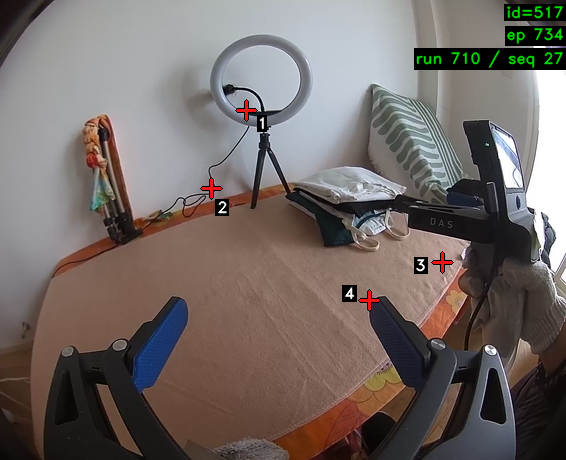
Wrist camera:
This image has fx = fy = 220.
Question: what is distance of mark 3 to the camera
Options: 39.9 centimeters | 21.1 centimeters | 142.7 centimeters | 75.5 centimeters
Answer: 39.9 centimeters

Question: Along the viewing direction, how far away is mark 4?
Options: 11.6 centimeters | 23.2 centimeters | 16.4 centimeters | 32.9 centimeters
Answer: 32.9 centimeters

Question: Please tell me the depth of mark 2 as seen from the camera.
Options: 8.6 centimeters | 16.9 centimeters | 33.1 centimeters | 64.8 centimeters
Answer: 64.8 centimeters

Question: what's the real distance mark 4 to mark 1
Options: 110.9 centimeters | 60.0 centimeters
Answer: 60.0 centimeters

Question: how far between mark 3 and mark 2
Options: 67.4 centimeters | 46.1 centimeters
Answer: 67.4 centimeters

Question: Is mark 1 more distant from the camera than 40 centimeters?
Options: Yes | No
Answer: Yes

